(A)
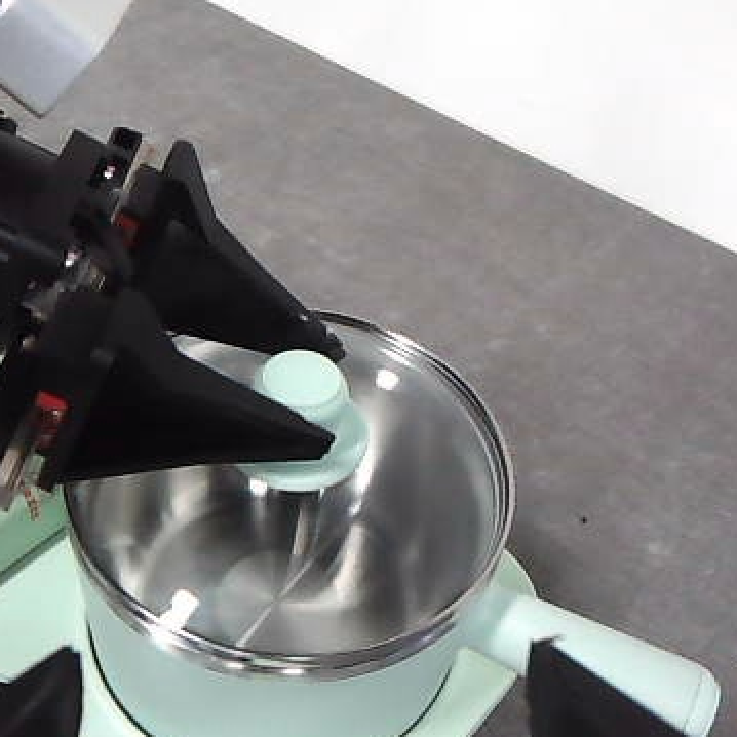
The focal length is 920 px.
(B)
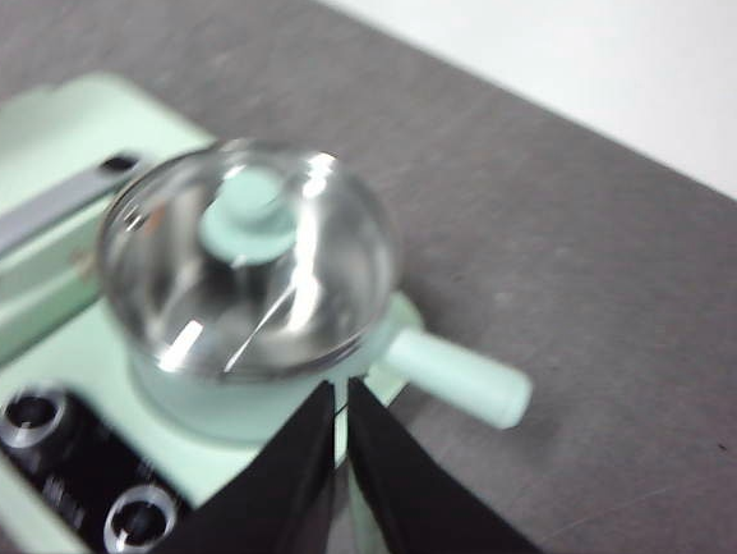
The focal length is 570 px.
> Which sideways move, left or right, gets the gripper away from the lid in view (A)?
Right.
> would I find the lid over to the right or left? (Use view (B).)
Left.
